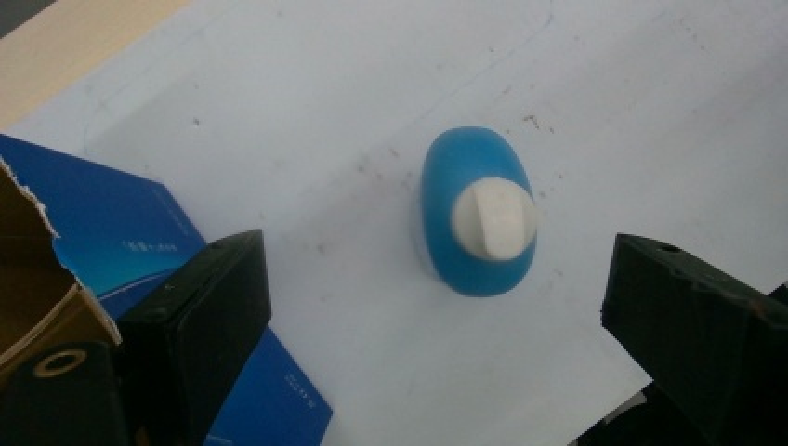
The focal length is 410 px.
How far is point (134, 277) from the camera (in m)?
0.22
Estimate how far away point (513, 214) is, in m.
0.15
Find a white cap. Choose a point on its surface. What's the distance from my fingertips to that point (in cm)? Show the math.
Where the fingertips would meet: pixel (428, 250), depth ≈ 11.4 cm
White cap: pixel (493, 214), depth ≈ 14.9 cm
Ahead = object depth − fingertip depth = 14.9 − 11.4 = 3.5 cm
Right of the fingertips ≈ 2.7 cm
Down from the fingertips ≈ -1.1 cm
Straight-line distance = √(ahead² + right² + down²) = √(3.5² + 2.7² + (-1.1)²) = 4.6 cm
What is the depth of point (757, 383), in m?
0.06
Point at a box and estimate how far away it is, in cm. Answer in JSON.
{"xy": [99, 235], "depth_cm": 21.7}
